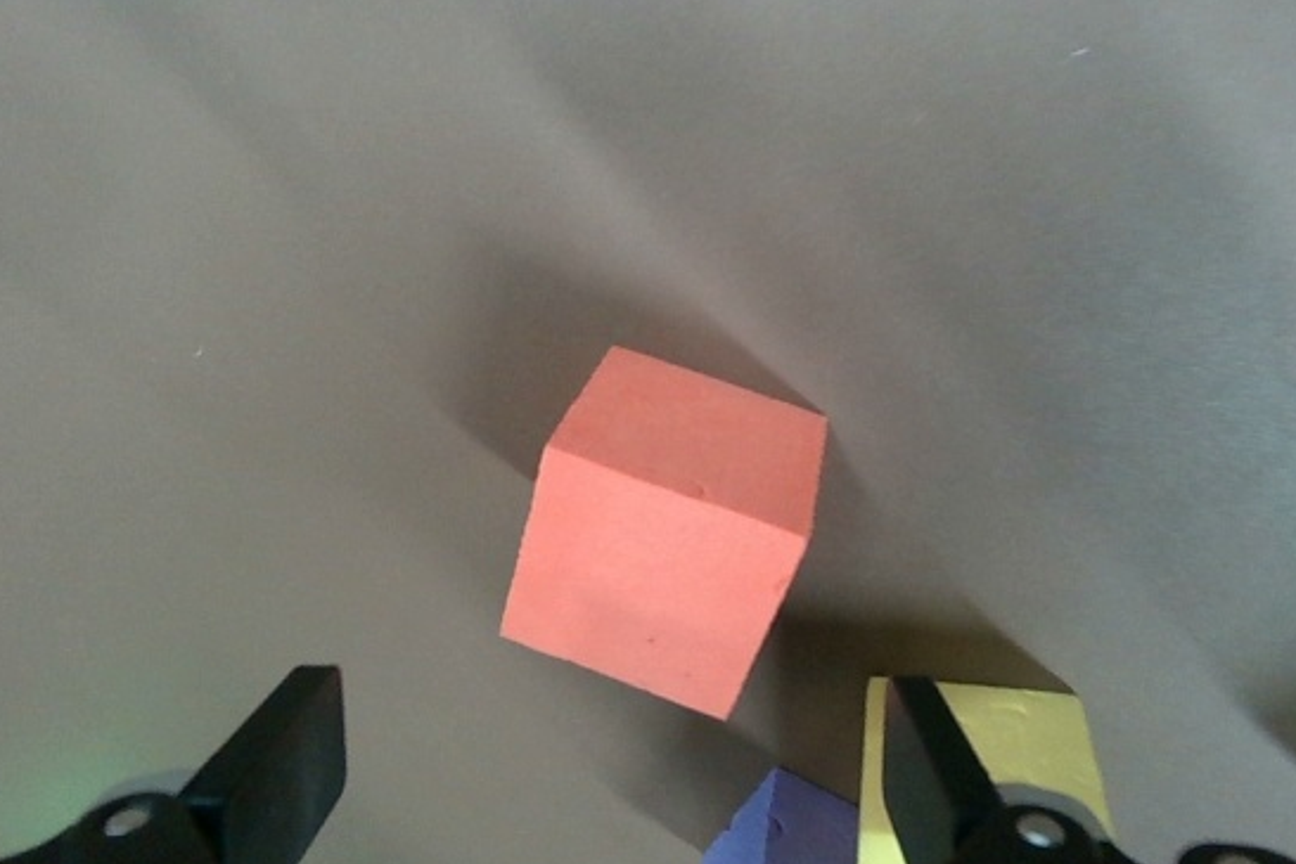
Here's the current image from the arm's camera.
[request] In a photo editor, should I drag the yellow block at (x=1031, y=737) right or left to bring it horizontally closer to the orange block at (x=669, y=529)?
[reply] Left.
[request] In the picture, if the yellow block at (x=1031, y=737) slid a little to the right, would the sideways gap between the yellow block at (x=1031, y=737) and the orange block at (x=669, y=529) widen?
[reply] Yes.
